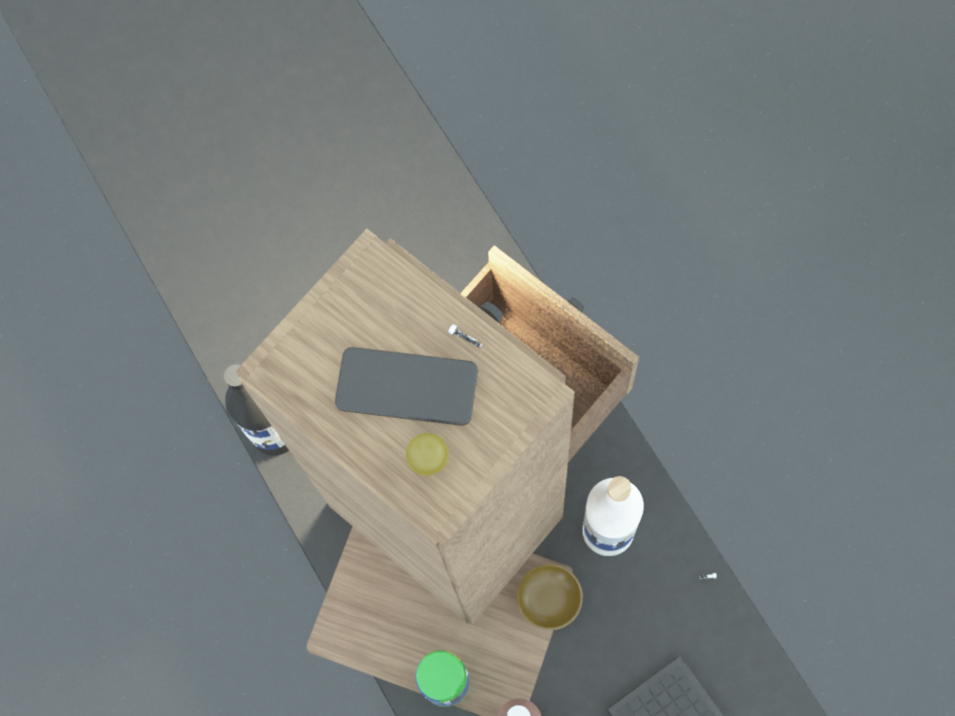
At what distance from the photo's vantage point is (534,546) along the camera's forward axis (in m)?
2.054

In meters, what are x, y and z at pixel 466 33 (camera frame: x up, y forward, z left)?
(0.775, 3.369, 0.026)

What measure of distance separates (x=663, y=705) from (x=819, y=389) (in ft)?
4.121

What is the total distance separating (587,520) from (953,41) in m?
1.924

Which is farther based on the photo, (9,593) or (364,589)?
(9,593)

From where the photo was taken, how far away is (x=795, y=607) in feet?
9.643

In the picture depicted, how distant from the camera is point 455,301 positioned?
4.860ft

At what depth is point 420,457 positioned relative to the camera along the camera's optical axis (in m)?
1.392

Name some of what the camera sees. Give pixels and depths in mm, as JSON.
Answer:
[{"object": "jar", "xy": [442, 678], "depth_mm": 1912}, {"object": "phone", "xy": [407, 386], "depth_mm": 1447}]

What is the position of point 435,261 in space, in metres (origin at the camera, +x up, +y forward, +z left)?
(0.152, 2.226, 0.065)

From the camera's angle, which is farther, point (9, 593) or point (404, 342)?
point (9, 593)

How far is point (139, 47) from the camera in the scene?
2.360 metres

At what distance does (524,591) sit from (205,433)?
4.104ft

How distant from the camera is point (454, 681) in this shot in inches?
75.21

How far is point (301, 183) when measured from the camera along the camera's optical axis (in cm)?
227.5

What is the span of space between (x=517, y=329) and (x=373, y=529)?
0.358 metres

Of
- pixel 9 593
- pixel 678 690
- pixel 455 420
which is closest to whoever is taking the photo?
pixel 455 420

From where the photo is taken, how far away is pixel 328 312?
1483 millimetres
